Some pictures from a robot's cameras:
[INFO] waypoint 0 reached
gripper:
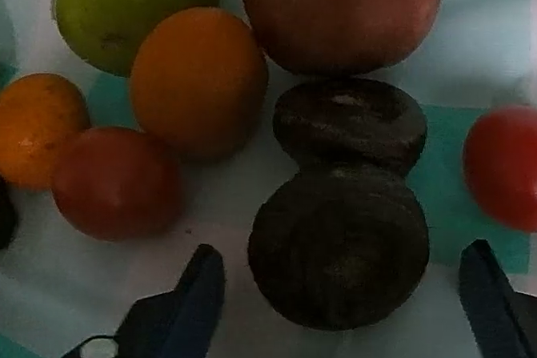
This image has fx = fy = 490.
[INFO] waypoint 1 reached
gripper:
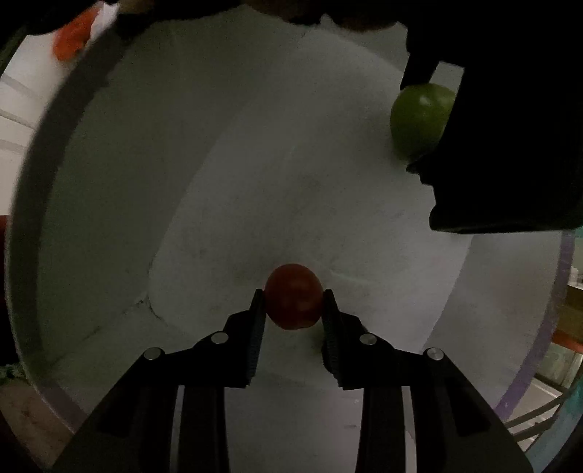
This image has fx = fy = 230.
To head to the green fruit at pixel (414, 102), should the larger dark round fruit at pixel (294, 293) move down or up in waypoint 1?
up

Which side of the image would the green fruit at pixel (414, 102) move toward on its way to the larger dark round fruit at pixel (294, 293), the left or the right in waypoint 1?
left

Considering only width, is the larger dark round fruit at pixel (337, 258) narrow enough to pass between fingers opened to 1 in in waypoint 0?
no

